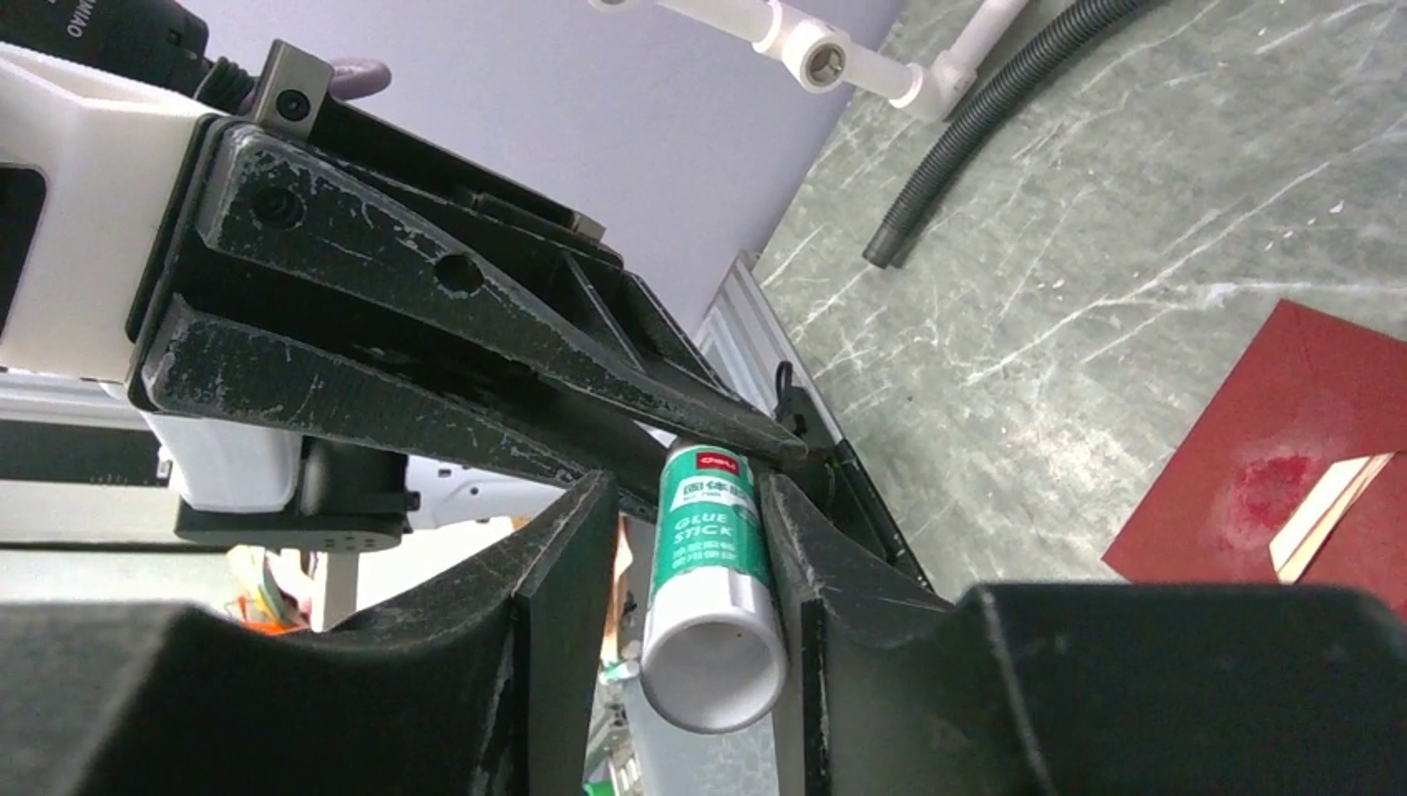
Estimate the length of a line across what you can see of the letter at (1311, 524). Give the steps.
Actual span ≈ 6.5 cm
Edge pixels: (1274, 573), (1362, 458)
Span in the image = √((1362 - 1274)² + (573 - 458)²) = 145 px
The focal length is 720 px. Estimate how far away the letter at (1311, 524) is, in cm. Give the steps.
Distance = focal length · actual span / span in the image = 720 · 6.5 / 145 = 32.3 cm
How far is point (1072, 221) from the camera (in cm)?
46.3
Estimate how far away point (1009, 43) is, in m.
0.521
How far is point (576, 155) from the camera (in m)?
0.660
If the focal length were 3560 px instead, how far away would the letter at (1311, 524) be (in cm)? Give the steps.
Distance = focal length · actual span / span in the image = 3560 · 6.5 / 145 = 159.6 cm
